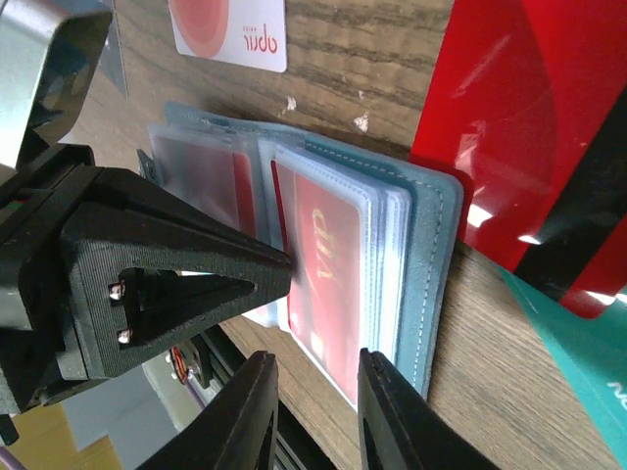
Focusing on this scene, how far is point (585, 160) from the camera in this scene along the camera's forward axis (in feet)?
0.23

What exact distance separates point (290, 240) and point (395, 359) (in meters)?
0.06

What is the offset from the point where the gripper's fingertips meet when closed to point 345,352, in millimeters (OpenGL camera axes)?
(11, -9, -45)

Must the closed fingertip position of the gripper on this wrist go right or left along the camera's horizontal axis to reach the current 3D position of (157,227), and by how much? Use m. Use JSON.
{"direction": "left", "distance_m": 0.054}

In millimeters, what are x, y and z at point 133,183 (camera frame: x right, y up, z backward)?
(-68, 20, -144)

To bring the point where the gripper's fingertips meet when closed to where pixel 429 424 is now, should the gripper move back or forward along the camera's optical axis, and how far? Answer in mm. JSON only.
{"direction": "back", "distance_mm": 36}

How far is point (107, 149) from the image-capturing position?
0.38 m

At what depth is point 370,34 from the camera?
98mm

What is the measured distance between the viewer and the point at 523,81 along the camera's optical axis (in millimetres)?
74

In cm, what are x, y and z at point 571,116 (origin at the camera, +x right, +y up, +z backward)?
(4.8, 2.2, -6.9)

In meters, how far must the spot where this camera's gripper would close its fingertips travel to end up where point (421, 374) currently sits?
0.04

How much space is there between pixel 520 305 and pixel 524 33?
6.0 centimetres

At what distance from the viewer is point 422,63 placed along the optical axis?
90 millimetres

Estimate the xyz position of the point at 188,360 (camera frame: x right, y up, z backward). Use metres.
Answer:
(-0.125, -0.128, -0.386)

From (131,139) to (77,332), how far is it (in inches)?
8.31

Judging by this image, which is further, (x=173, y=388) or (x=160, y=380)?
(x=160, y=380)

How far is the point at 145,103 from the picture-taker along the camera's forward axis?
0.24 m

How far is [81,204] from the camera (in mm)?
122

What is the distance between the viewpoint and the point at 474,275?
0.10m

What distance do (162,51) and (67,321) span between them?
144 millimetres

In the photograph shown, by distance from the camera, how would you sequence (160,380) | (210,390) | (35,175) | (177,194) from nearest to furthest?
(35,175), (177,194), (210,390), (160,380)

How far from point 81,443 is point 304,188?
12.738ft

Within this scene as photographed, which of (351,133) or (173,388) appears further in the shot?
(173,388)

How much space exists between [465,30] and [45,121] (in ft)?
0.38

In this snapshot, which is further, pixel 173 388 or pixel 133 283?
pixel 173 388

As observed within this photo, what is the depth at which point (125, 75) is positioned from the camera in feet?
0.83

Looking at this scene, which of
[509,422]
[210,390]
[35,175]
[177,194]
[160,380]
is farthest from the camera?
[160,380]
